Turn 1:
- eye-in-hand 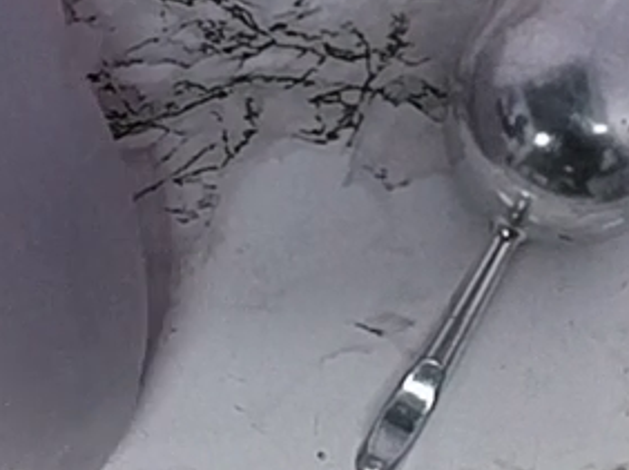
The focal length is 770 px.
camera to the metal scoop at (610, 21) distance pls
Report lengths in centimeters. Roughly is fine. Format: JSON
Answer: {"value_cm": 14}
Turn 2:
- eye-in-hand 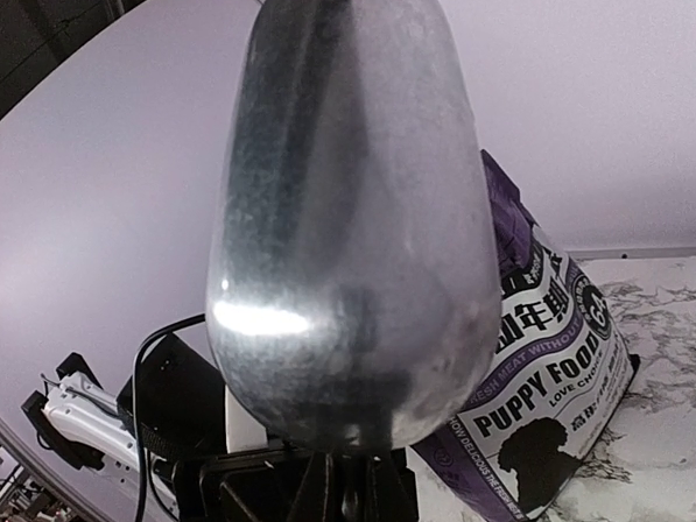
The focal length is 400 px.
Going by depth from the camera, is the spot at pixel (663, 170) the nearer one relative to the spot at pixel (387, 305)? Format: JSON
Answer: {"value": false}
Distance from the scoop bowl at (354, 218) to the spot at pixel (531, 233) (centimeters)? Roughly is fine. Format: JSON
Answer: {"value_cm": 26}
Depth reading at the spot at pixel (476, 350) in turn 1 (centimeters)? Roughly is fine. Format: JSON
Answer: {"value_cm": 18}
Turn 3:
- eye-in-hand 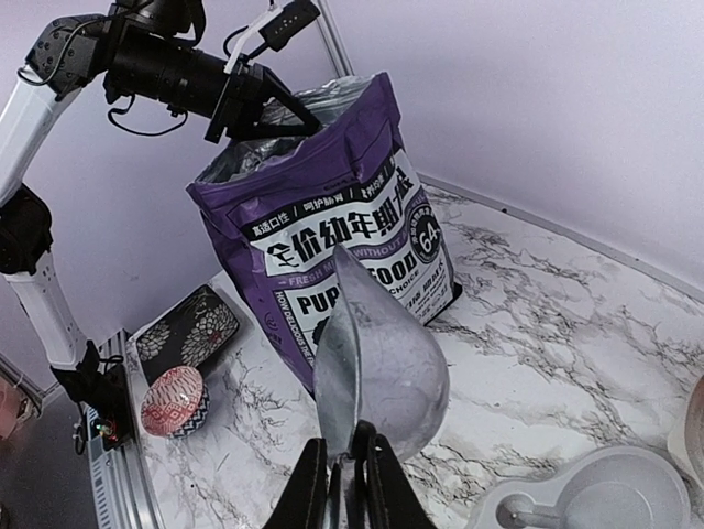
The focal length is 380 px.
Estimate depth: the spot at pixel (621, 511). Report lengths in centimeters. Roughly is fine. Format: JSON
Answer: {"value_cm": 23}
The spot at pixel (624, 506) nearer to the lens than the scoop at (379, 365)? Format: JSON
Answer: {"value": false}
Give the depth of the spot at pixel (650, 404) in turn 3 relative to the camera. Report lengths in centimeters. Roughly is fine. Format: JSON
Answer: {"value_cm": 29}
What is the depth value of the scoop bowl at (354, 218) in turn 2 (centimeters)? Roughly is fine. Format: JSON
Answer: {"value_cm": 7}
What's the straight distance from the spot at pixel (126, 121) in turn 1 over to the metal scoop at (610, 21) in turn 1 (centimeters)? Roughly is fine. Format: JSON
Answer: {"value_cm": 13}
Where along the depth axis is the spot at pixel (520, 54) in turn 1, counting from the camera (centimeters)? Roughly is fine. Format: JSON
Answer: {"value_cm": 15}
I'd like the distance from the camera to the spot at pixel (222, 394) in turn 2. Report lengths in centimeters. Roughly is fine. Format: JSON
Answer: {"value_cm": 21}
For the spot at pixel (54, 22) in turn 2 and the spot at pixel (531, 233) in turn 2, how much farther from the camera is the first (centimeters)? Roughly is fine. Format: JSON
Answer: {"value_cm": 182}
